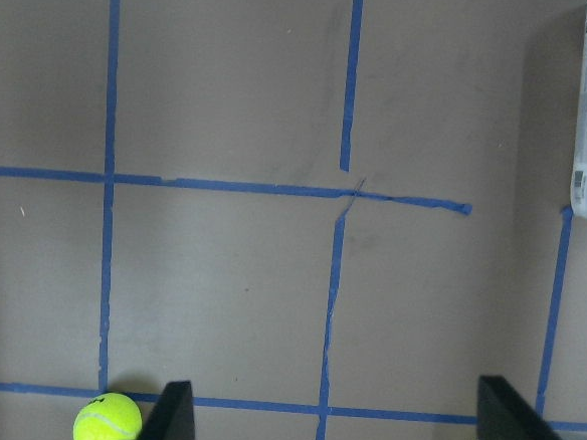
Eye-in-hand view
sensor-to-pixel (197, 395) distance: 514mm.
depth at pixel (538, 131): 473mm.
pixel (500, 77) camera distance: 468mm.
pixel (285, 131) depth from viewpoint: 478mm.
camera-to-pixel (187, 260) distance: 496mm.
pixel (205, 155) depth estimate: 482mm.
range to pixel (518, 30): 462mm.
